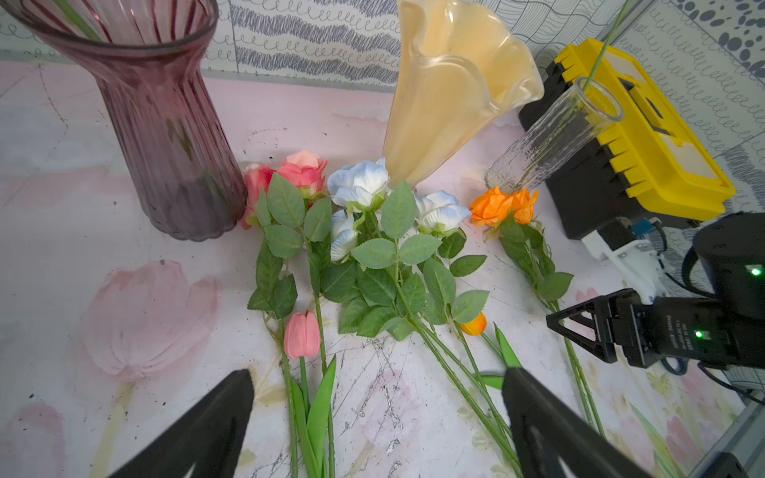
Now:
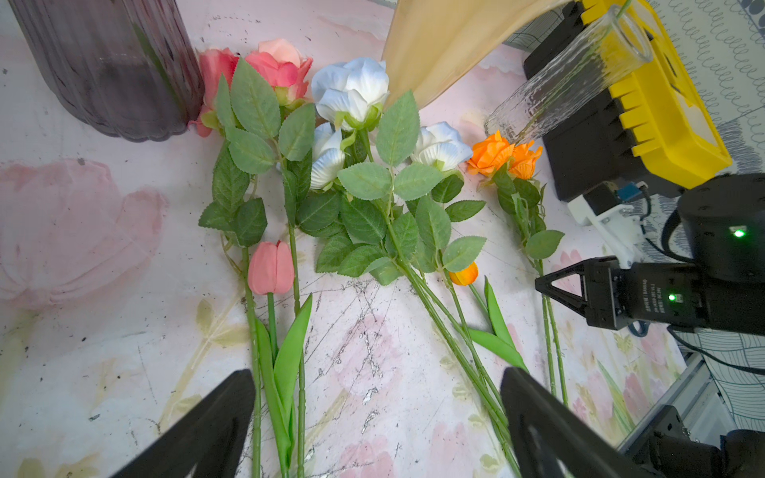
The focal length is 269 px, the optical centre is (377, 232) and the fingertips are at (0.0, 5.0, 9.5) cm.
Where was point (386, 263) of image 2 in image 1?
[399, 321]
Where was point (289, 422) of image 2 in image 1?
[321, 473]
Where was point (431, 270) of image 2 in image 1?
[442, 322]
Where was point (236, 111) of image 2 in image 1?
[271, 211]
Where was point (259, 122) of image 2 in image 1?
[289, 215]
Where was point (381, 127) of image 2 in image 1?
[384, 210]
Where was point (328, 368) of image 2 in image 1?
[353, 421]
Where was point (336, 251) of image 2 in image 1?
[355, 314]
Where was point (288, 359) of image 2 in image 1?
[318, 414]
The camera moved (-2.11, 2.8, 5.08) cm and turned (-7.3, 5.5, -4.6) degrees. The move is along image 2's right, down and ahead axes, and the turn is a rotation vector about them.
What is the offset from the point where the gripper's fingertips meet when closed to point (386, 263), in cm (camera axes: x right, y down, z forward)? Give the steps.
In image 1: (399, 321)
Lens distortion: small, but non-square pixels can throw off triangulation
Depth by eye ≈ 28.3 cm
Right of the camera ≈ 0.9 cm
Down from the camera ≈ 3.1 cm
Offset = (right, down, depth) - fingertips = (0.9, 3.1, 28.3) - (0.0, 5.0, 9.5) = (0.9, -1.9, 18.8) cm
Between the fingers? no
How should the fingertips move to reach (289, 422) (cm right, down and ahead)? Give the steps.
In image 1: (321, 473)
Lens distortion: small
Without the rotation = (321, 473) rotated by (7.3, -5.5, 4.6) degrees = (284, 417)
Parallax in x = 284 - 289 = -5 px, too small to triangulate
Depth by eye ≈ 21.0 cm
Right of the camera ≈ -6.9 cm
Down from the camera ≈ 13.9 cm
Offset = (right, down, depth) - fingertips = (-6.9, 13.9, 21.0) - (0.0, 5.0, 9.5) = (-6.9, 8.9, 11.5) cm
Between the fingers? no
